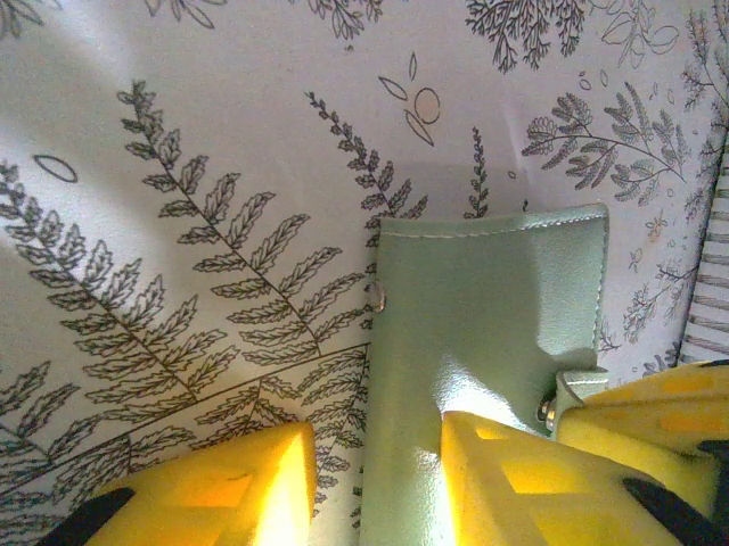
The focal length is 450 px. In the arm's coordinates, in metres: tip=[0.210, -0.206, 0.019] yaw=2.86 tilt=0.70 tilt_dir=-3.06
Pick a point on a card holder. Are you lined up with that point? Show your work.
Card holder: pixel (490, 296)
Where the gripper would land, going straight down: (364, 427)
Offset right in the image ≈ 0.029 m
Offset up in the image ≈ 0.026 m
Image right, in the arm's axes = (cos(yaw), sin(yaw)) = (cos(2.86), sin(2.86)) = (-0.961, 0.278)
Image up, in the arm's axes = (-sin(yaw), cos(yaw)) = (-0.278, -0.961)
Move = offset right · image right + offset up · image up = 0.029 · (-0.961, 0.278) + 0.026 · (-0.278, -0.961) = (-0.035, -0.017) m
New position = tip + move = (0.210, -0.206) + (-0.035, -0.017) = (0.175, -0.223) m
Distance to move = √((-0.035)² + (-0.017)²) = 0.039 m
Lined up (within 0.02 m)? 0.039 ≥ 0.02, so no
